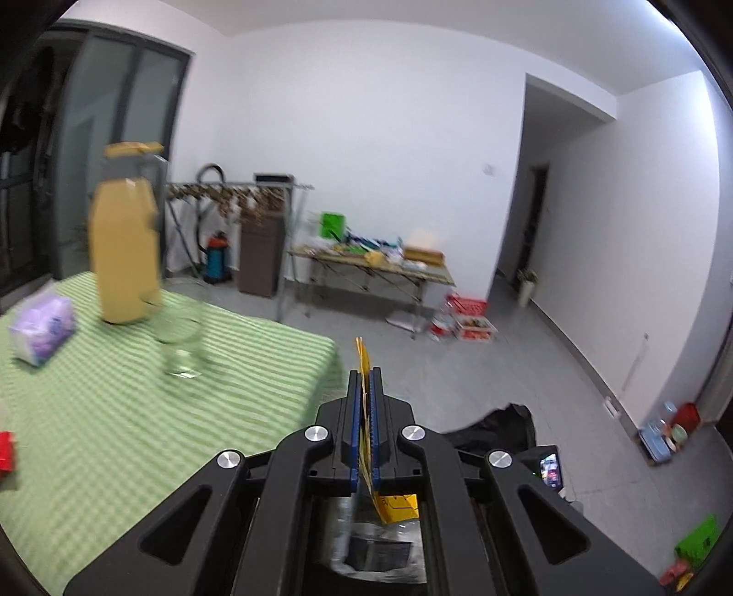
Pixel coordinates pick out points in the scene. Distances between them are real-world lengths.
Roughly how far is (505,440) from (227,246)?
2.658m

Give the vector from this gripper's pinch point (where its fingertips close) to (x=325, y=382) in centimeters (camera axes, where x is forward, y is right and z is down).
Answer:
(25.9, -5.3, 7.0)

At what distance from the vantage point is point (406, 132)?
76.01 inches

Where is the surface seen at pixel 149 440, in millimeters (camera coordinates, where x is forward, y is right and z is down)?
(200, -217, 133)

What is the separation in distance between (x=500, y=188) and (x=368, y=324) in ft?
5.097

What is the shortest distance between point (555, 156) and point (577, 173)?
678mm

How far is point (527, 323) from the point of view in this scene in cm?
266.9

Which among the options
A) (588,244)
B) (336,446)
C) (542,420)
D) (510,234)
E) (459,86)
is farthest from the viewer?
(510,234)

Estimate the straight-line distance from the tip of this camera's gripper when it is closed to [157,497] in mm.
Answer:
219

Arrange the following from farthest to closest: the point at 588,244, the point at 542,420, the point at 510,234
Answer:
1. the point at 510,234
2. the point at 588,244
3. the point at 542,420

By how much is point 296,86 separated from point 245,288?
1.902m

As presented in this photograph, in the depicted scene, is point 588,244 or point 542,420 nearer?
point 542,420

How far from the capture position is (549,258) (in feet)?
9.486

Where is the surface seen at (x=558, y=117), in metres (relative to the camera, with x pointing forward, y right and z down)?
(2.334, 2.498, -2.454)

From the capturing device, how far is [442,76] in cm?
168.4

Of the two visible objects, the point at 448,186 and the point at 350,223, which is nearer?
the point at 448,186

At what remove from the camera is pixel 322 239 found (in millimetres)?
2225

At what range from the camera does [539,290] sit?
3.066m

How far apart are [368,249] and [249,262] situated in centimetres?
99.4

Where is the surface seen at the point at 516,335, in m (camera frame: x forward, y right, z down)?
(2.350, 1.422, 0.252)

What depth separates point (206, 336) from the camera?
391 millimetres

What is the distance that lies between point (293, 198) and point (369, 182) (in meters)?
0.631

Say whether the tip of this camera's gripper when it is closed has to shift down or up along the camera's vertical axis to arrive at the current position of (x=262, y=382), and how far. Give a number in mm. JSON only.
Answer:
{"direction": "down", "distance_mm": 57}

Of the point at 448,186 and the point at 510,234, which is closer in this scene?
the point at 448,186

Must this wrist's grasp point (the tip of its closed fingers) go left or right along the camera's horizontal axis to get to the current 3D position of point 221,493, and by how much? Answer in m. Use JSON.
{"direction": "left", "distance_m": 0.036}

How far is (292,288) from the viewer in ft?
8.386

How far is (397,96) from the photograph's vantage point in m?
1.819
